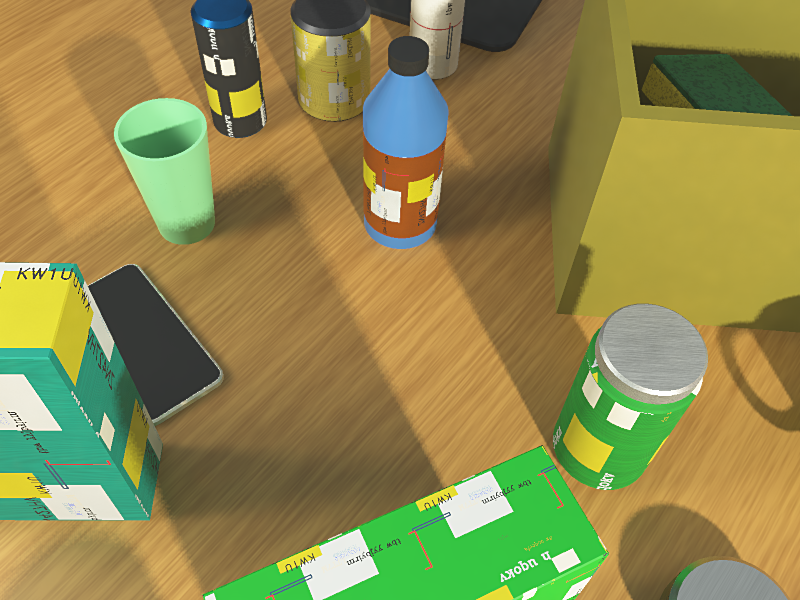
distance the phone @ (154, 343) to the can @ (230, 65): 0.26 m.
distance between the jar @ (629, 394) and the surface at (739, 214): 0.18 m.
foreground pick, the can @ (230, 65) vs the jar @ (629, 394): The jar.
farther of the surface at (498, 104) and the phone @ (154, 343): The surface at (498, 104).
